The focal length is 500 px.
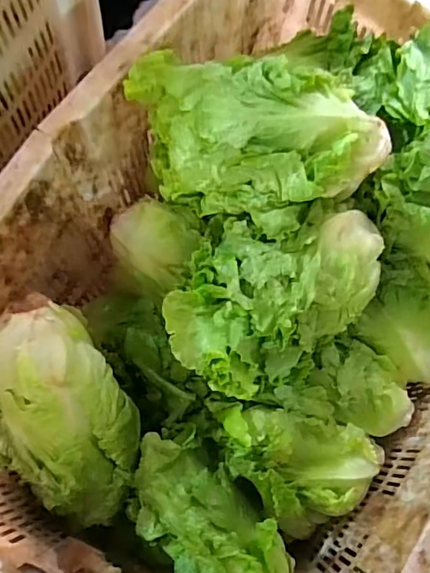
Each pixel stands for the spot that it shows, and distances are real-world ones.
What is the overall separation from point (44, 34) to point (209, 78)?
0.794 feet

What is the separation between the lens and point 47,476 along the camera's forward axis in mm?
476

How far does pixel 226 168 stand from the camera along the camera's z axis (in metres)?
0.453

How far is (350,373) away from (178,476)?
0.213 m

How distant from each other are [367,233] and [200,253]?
16.4cm

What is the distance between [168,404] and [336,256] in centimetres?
26.2

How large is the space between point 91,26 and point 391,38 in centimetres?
34.6

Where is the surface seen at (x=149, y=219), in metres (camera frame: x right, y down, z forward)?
(-0.071, -0.069, 0.593)

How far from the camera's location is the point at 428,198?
0.502 metres

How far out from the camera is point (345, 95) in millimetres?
472

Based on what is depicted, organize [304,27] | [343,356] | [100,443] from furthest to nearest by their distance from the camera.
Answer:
1. [304,27]
2. [343,356]
3. [100,443]

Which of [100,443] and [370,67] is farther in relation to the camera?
[370,67]

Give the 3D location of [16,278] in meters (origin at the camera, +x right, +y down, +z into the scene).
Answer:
(-0.196, -0.003, 0.534)

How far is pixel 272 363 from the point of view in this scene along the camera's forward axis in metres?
0.476

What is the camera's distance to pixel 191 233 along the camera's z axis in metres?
0.575

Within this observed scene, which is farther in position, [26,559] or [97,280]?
[97,280]

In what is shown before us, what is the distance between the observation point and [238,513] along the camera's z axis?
0.490 meters

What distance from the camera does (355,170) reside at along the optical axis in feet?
1.517

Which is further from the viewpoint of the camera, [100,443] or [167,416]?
[167,416]

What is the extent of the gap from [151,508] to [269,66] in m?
0.414

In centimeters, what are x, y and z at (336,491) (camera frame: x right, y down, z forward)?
(13.6, 22.8, 52.2)

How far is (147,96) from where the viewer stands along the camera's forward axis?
48.9 cm

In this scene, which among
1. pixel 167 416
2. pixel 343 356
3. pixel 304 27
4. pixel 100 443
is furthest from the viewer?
pixel 304 27
